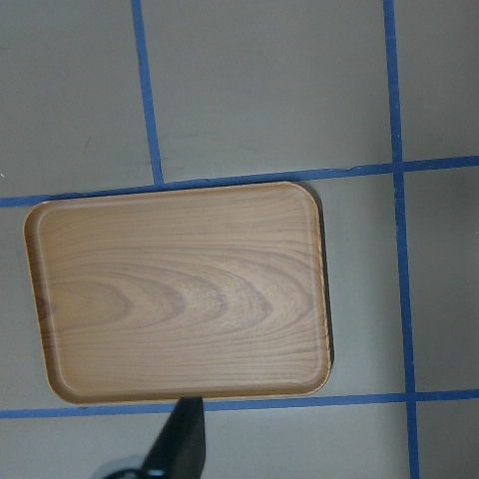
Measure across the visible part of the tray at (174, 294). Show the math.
True size ≈ 31.4 cm
Edge pixels: (36, 308), (325, 286)
Size in pixels = √((325 - 36)² + (308 - 286)²) = 290 px
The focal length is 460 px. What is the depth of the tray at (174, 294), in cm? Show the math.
Distance from the camera = focal length · true size / size in pixels = 460 · 31.4 / 290 = 49.8 cm
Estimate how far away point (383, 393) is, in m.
0.491
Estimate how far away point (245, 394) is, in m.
0.500
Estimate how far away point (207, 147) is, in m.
0.467
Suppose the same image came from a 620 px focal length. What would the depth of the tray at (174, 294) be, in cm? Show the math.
Distance from the camera = focal length · true size / size in pixels = 620 · 31.4 / 290 = 67.1 cm
